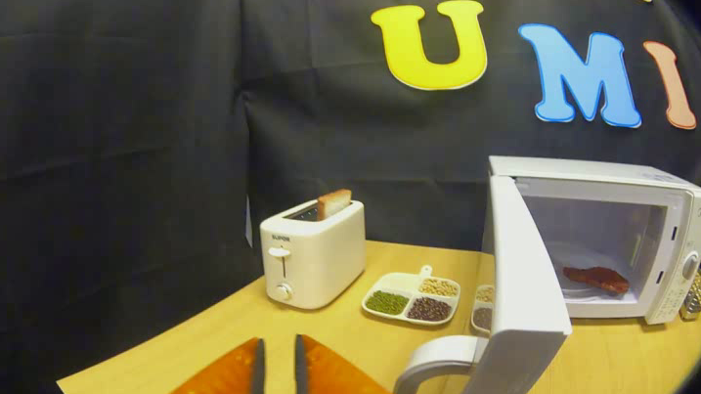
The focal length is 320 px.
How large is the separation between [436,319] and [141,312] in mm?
682

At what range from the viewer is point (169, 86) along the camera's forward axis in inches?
26.24

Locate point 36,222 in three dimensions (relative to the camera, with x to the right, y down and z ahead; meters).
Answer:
(-0.613, 0.049, 0.405)

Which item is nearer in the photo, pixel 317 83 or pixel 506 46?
pixel 506 46

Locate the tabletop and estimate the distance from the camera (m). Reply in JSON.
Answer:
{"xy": [331, 319], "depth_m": 0.468}

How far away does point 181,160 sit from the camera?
720 mm

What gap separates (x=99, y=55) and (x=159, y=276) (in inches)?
25.54

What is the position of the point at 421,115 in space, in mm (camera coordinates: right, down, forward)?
(192, -239, 797)

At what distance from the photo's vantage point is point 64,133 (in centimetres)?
44.9

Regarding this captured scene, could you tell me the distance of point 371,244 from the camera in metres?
0.794

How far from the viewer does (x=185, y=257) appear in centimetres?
74.3

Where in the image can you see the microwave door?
(522, 309)

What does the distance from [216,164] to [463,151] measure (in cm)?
65.8

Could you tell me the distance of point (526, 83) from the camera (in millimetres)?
680

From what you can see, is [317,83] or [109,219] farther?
[317,83]

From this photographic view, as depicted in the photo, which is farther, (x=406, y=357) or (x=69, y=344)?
(x=69, y=344)

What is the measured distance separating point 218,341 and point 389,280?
13.00 inches

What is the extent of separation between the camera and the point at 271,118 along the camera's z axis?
907 mm

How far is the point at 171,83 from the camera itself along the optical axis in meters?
0.669
